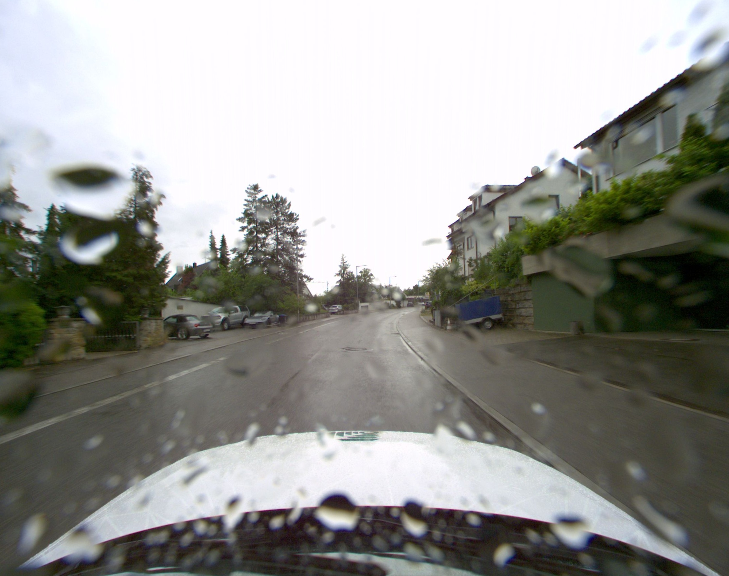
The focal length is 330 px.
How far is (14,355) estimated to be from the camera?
6263mm

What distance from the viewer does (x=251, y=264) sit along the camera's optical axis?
3343cm

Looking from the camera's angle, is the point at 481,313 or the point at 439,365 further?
the point at 481,313

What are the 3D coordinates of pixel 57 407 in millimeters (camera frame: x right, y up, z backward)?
(-4909, -1879, -4872)

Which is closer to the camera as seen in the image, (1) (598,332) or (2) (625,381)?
(2) (625,381)

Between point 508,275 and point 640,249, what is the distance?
9.79 m

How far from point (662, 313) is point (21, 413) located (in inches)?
657

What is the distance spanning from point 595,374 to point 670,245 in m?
5.92

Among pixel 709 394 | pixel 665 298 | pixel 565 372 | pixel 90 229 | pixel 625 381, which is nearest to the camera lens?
pixel 709 394

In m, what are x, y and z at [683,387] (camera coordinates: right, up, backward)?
(4.87, -1.51, -5.21)

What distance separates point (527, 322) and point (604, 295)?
4424 mm

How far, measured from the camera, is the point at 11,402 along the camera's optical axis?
16.7 feet

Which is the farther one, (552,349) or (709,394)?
(552,349)

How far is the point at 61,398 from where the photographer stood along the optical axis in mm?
5342

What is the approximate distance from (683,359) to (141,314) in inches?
672

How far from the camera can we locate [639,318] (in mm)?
11630

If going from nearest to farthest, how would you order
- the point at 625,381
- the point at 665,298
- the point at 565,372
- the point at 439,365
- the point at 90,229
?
the point at 625,381, the point at 565,372, the point at 439,365, the point at 665,298, the point at 90,229

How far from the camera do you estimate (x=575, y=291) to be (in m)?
12.8

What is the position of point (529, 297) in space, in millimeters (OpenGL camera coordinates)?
(7692, -486, -15817)

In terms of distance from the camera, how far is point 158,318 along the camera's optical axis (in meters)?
13.9

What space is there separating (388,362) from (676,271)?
10.3 m

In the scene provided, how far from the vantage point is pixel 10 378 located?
6596 mm

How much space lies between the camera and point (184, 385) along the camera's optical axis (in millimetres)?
6414
